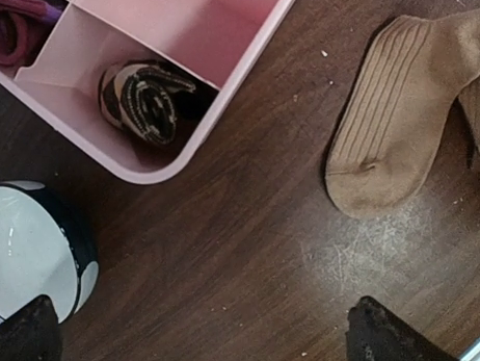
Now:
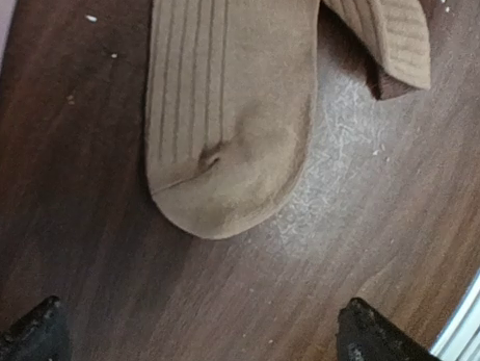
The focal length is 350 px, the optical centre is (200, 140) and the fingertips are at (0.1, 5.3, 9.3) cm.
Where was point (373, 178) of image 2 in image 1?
[450, 218]
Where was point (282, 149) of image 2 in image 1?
[407, 176]
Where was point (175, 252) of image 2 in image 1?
[320, 218]
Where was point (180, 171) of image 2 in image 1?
[347, 166]
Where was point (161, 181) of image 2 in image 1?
[335, 168]
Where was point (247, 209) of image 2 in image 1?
[376, 205]
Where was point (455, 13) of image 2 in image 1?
out of view
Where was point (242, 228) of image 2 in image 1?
[369, 216]
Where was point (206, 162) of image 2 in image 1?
[365, 166]
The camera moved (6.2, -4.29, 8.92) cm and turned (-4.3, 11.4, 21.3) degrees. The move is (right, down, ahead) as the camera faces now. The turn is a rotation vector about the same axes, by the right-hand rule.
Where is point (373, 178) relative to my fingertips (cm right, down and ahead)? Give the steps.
Same point in image 1: (450, 218)
Lens distortion: too large to triangulate
Depth ≈ 16.8 cm
Right of the camera ≈ 9.1 cm
Down from the camera ≈ 2.0 cm
From the fingertips = (right, down, depth) - fingertips = (9.1, 2.0, 16.8) - (0.1, 5.3, 9.3) = (9.0, -3.3, 7.5) cm
Between the fingers? no
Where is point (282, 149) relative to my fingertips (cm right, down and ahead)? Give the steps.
Same point in image 1: (407, 176)
Lens distortion: too large to triangulate
Depth ≈ 15.6 cm
Right of the camera = (x - centre x) × depth / focal length = (282 - 200) × 15.6 / 350 = 3.7 cm
Down from the camera = (y - centre y) × depth / focal length = (149 - 140) × 15.6 / 350 = 0.4 cm
From the fingertips = (right, down, depth) - fingertips = (3.7, 0.4, 15.6) - (0.1, 5.3, 9.3) = (3.6, -4.9, 6.3) cm
Between the fingers? no
